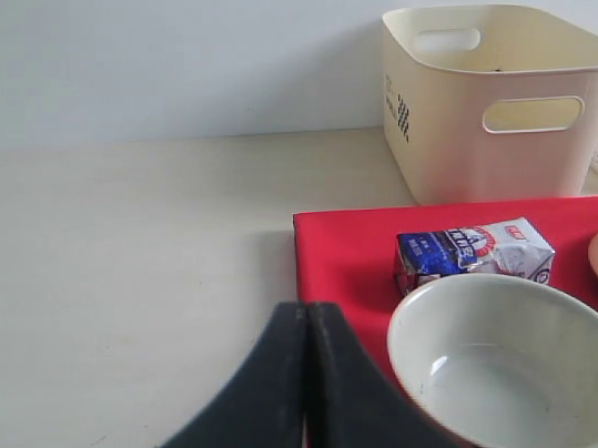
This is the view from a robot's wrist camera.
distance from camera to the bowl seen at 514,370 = 0.323 m
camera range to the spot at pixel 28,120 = 0.640 m
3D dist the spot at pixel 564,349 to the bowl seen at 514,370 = 0.033 m
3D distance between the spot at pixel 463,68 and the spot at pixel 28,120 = 0.513 m
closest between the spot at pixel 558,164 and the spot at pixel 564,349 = the spot at pixel 564,349
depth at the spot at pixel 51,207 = 0.541 m
